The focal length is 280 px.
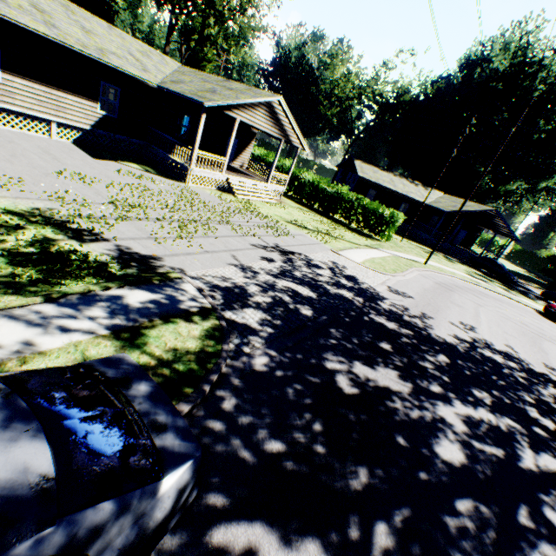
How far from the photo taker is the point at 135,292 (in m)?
6.05

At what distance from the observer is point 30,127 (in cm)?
1537

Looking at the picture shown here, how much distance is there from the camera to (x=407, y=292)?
45.4 feet

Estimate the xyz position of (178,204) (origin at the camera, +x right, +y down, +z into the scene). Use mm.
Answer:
(-4612, -3404, 12891)

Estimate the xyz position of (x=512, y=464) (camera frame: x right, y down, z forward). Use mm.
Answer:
(4862, 3870, 5773)

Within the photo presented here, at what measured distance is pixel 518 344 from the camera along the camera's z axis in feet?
42.9

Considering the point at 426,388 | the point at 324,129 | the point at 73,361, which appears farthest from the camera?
the point at 324,129

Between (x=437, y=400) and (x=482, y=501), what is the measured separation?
2.24m

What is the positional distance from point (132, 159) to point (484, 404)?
20.8 metres

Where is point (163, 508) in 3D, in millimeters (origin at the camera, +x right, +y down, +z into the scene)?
(-936, 1889, 2277)

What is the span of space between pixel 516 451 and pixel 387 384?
3044 millimetres

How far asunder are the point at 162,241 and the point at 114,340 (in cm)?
490

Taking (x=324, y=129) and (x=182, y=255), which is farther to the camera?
(x=324, y=129)

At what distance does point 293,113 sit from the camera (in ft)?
223

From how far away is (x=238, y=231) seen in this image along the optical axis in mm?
12633

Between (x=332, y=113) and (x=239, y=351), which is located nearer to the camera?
(x=239, y=351)

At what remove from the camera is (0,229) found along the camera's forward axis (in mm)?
6426

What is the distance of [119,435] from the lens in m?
2.36

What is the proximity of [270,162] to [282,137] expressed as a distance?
8.45 m

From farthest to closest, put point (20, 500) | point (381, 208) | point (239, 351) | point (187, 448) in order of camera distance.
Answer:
point (381, 208) → point (239, 351) → point (187, 448) → point (20, 500)

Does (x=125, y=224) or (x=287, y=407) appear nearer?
(x=287, y=407)

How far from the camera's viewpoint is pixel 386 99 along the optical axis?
43781 mm

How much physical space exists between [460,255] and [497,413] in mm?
32949
